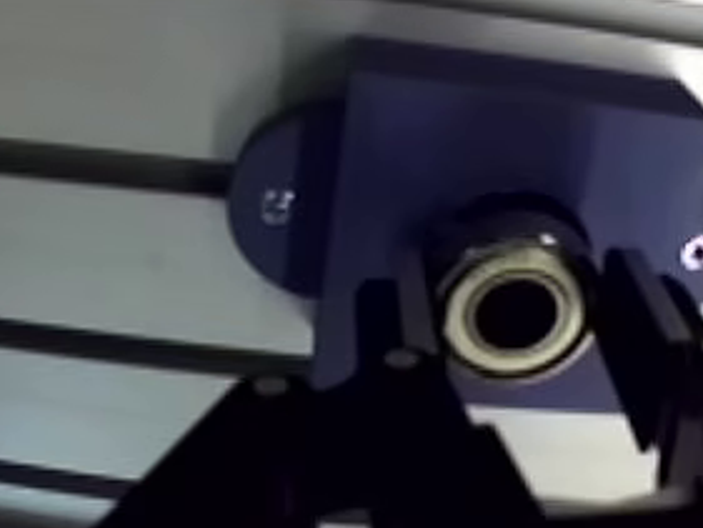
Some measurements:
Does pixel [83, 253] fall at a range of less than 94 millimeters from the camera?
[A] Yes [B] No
[B] No
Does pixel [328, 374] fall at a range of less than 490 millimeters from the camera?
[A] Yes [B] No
[A] Yes
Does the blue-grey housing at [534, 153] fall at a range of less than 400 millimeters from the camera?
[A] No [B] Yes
[B] Yes
